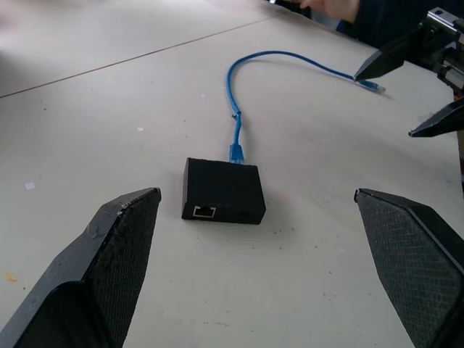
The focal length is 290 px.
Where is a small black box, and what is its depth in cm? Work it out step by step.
Position in the image: (222, 191)
Opposite edges: (183, 188), (262, 194)
Size in the image = √((262 - 183)² + (194 - 188)²) = 79 px
Real size ≈ 5.6 cm
Depth = focal length · real size / size in the image = 290 · 5.6 / 79 = 20.6 cm
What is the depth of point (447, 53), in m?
0.25
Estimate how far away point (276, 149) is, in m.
0.27
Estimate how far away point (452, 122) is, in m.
0.24
